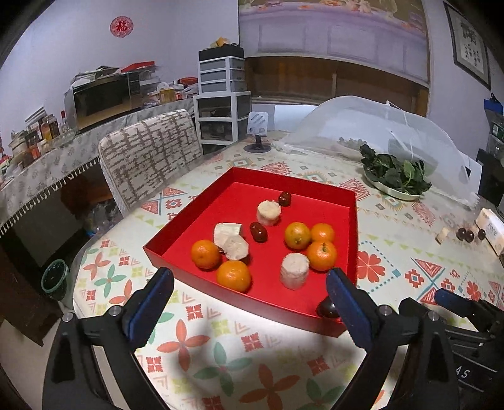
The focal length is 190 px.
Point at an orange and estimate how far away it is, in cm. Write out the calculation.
Location: (233, 275)
Endpoints: (217, 269), (251, 280)
Size in the image = sqrt((251 - 217)**2 + (280 - 269)**2) = 36 px
Actual size ~ 3.5 cm
Distance from the camera = focal length * actual size / size in the image = 190 * 3.5 / 36 = 18.5 cm
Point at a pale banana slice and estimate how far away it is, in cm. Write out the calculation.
Location: (235, 248)
Endpoints: (226, 239), (244, 257)
Size in the image = sqrt((244 - 226)**2 + (257 - 239)**2) = 25 px
Actual size ~ 2.7 cm
Distance from the camera = focal length * actual size / size in the image = 190 * 2.7 / 25 = 20.5 cm
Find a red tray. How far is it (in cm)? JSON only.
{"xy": [233, 198], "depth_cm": 33.6}
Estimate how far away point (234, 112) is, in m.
1.300
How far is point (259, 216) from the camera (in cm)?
27.5
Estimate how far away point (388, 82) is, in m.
0.938
